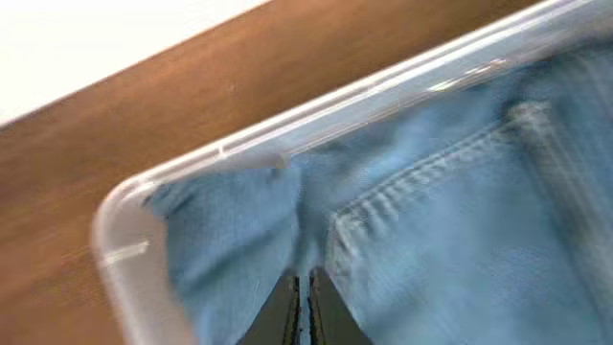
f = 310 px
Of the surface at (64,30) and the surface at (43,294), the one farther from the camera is the surface at (43,294).
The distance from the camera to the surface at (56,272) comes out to 29.1 centimetres.
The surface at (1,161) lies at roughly 30.3 centimetres from the camera.
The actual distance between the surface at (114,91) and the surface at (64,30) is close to 7.5 centimetres.
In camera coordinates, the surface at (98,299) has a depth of 28.8 centimetres.
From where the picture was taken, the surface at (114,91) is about 30.7 centimetres away.
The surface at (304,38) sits 30.6 centimetres from the camera.
